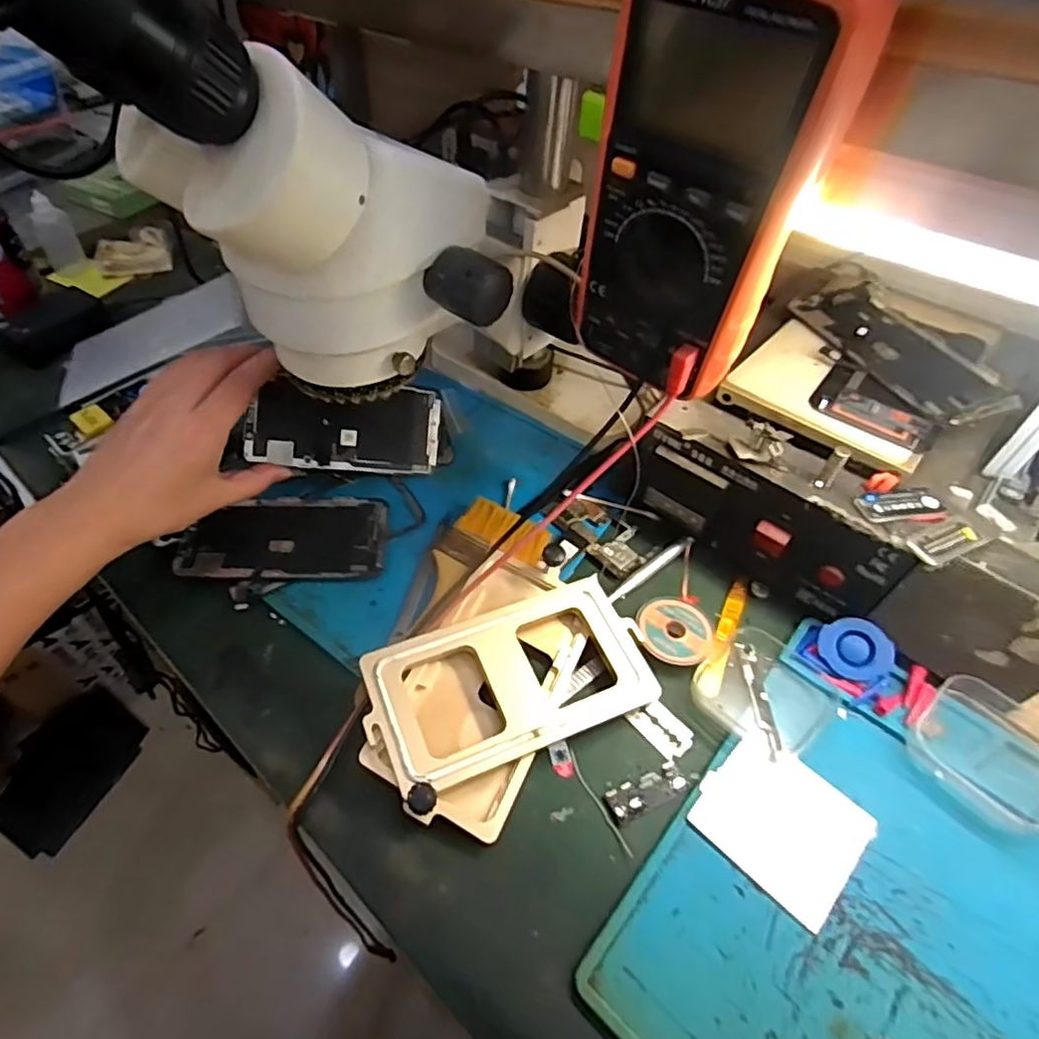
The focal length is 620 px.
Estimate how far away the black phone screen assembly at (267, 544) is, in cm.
42.9
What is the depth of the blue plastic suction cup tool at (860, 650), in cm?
35.9
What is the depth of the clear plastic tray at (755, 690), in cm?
35.3
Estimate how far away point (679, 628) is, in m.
0.369
